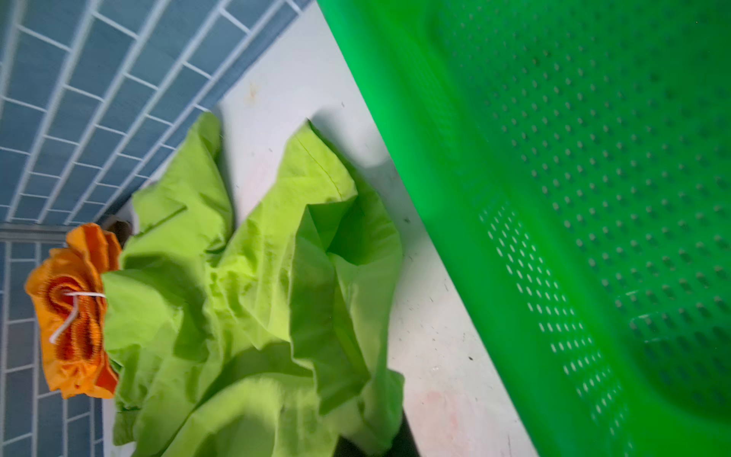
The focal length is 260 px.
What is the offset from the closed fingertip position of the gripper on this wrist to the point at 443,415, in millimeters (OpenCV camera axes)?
(54, 73, 94)

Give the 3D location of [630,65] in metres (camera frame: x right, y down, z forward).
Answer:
(0.147, -0.091, 0.145)

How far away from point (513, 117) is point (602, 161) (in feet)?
0.188

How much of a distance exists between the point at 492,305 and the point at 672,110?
151 mm

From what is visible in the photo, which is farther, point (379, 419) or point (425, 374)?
point (425, 374)

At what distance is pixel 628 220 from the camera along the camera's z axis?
5.63 inches

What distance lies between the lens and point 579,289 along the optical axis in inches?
5.96

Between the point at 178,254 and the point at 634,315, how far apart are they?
0.447 m

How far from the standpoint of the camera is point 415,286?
0.203 metres

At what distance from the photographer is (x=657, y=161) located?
0.453ft

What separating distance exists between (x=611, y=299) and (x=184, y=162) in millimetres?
451

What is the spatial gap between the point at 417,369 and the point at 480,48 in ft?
0.757

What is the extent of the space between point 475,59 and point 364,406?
21.9cm

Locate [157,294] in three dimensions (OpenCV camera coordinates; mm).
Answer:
(-262, 66, 313)

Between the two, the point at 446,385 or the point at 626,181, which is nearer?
the point at 626,181

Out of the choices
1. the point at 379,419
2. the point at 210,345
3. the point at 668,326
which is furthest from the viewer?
the point at 210,345

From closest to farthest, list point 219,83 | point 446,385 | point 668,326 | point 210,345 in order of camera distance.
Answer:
point 668,326 → point 446,385 → point 210,345 → point 219,83

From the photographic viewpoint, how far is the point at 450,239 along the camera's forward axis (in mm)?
99

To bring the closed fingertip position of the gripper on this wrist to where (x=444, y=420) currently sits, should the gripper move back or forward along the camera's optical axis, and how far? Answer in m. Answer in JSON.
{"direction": "forward", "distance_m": 0.093}

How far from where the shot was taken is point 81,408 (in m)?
0.577

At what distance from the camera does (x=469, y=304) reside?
0.093 meters

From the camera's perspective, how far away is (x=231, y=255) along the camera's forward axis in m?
0.281

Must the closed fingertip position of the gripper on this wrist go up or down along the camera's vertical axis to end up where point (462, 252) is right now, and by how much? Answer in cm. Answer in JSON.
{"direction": "up", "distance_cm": 4.5}

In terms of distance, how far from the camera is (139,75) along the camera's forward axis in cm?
33.1

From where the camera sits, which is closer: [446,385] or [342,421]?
[342,421]

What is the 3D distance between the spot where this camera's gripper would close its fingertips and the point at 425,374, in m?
0.121

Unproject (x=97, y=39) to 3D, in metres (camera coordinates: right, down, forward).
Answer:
(-0.303, -0.204, 0.285)
